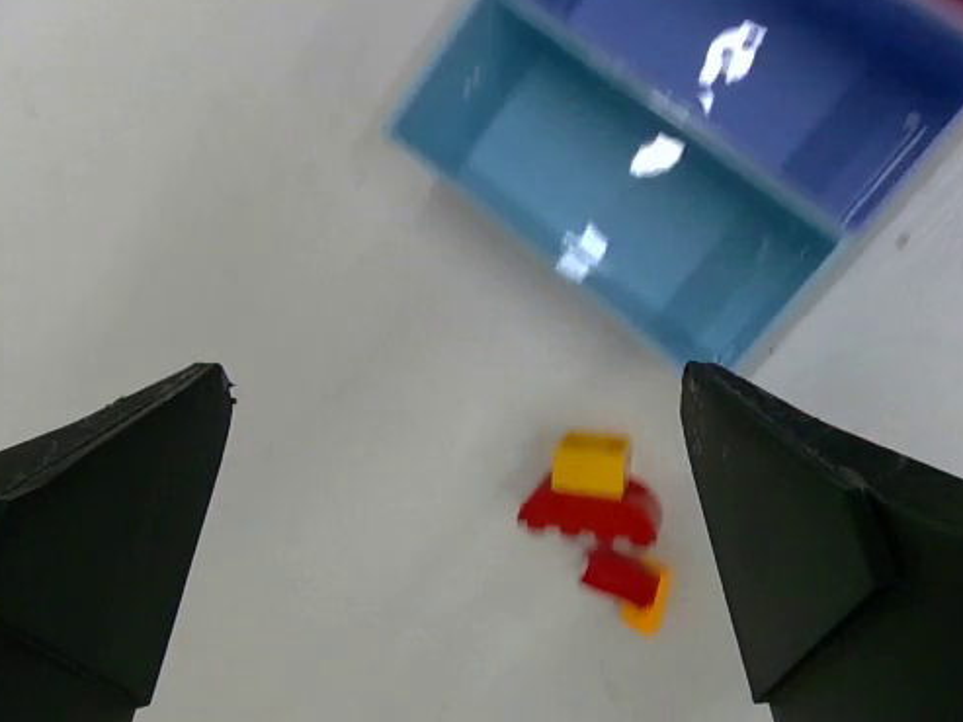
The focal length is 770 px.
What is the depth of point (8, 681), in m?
0.082
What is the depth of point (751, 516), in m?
0.114
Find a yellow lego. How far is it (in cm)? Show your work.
Pixel: (592, 461)
Edge pixels: (553, 459), (627, 468)
Span in the image = sqrt((627 - 553)**2 + (468 - 459)**2) = 75 px
Actual span ~ 3.2 cm
Depth = focal length * actual span / span in the image = 770 * 3.2 / 75 = 32.9 cm
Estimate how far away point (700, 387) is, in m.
0.140
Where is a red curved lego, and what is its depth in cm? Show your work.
Pixel: (631, 518)
Edge pixels: (525, 502), (661, 515)
Span in the image = sqrt((661 - 525)**2 + (515 - 502)**2) = 137 px
Actual span ~ 6.1 cm
Depth = focal length * actual span / span in the image = 770 * 6.1 / 137 = 34.3 cm
